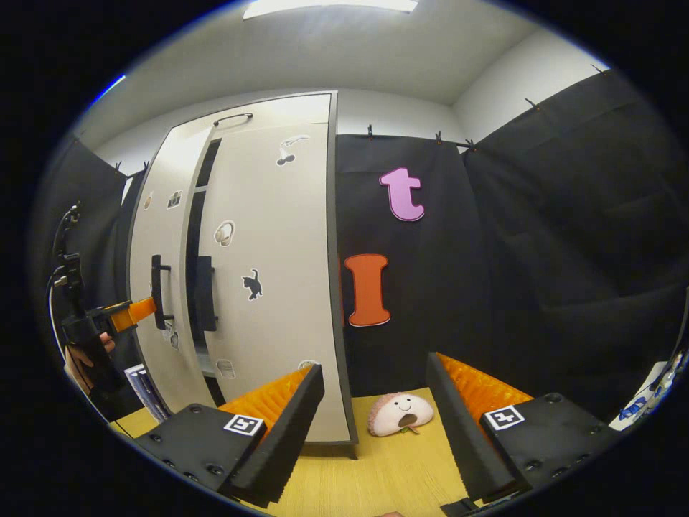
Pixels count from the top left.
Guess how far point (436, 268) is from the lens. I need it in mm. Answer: about 886 mm
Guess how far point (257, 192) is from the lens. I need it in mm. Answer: about 397 mm
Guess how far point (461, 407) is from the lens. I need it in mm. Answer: about 72 mm
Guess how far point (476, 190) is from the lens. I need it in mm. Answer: about 965 mm
